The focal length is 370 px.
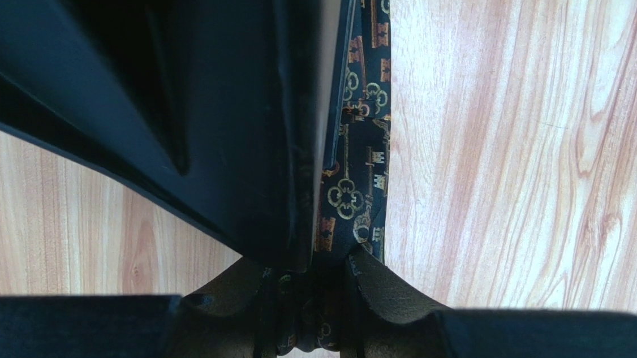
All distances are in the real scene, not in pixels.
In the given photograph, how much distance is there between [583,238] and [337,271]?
12.5 cm

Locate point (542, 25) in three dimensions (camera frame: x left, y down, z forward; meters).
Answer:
(-0.091, -0.062, 0.150)

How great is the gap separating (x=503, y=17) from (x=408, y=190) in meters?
0.080

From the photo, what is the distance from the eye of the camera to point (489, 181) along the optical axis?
0.160m

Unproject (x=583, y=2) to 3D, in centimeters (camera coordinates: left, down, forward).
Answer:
(-10.7, -7.1, 14.9)

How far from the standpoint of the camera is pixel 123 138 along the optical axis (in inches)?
2.30

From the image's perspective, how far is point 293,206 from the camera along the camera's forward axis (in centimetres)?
6.6

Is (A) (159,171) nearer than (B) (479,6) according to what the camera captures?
Yes

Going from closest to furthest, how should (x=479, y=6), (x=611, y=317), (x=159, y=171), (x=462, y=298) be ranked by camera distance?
(x=611, y=317) → (x=159, y=171) → (x=479, y=6) → (x=462, y=298)

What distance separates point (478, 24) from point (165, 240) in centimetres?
16.1

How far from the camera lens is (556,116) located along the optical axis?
15.6 centimetres

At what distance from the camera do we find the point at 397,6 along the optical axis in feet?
0.485

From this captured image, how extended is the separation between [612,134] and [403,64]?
0.096m

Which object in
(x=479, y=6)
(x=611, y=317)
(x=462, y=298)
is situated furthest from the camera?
(x=462, y=298)

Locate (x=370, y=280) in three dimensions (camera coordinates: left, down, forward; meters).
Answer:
(-0.012, 0.024, 0.087)

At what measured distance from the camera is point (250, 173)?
0.201 ft

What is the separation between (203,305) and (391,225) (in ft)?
0.364

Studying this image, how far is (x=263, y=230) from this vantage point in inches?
2.83

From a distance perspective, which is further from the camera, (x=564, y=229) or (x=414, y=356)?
(x=564, y=229)

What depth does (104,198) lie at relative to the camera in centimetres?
15.8

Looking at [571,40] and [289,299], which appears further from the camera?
[571,40]

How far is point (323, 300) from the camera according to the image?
11.5 centimetres

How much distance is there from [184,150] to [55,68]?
2.1 cm
